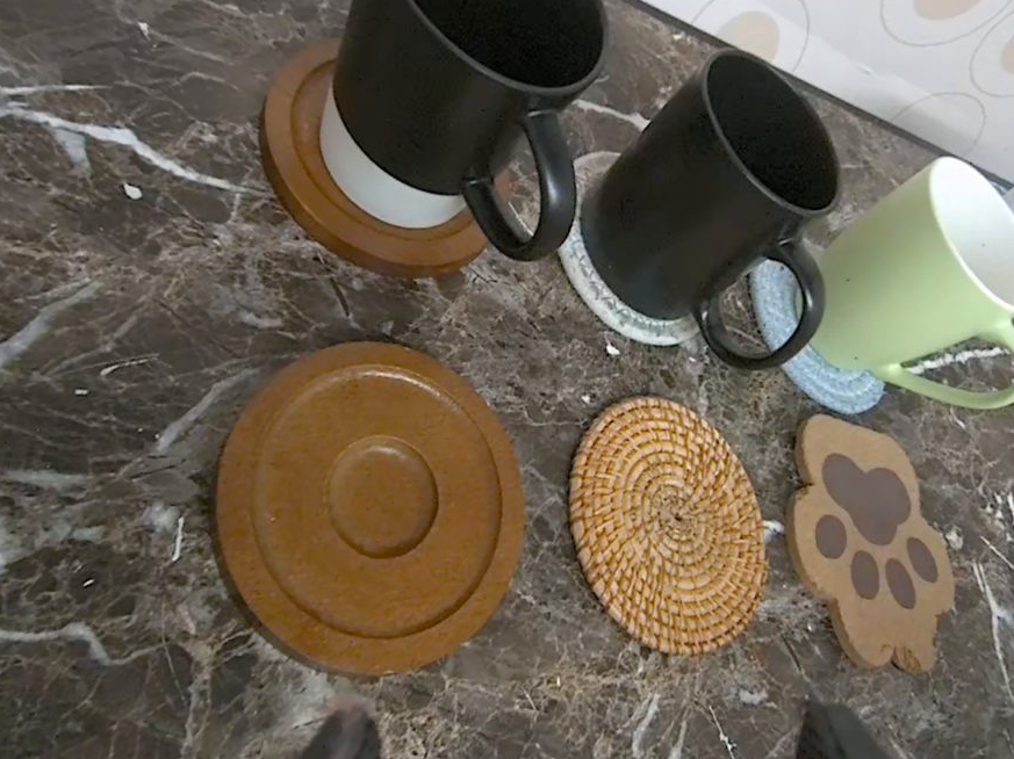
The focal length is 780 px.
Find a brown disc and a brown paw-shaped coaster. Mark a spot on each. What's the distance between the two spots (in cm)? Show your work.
Brown disc: pixel (369, 469), depth ≈ 28.0 cm
Brown paw-shaped coaster: pixel (865, 541), depth ≈ 40.5 cm
Gap in the image plane ≈ 22.9 cm
Depth gap = 40.5 − 28.0 = 12.5 cm
Distance = √(gap in the image plane² + depth gap²) = √(22.9² + 12.5²) = 26.1 cm
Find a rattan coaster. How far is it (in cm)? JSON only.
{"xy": [663, 512], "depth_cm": 34.6}
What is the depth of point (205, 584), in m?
0.244
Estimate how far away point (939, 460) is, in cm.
48.4
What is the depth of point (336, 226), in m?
0.310
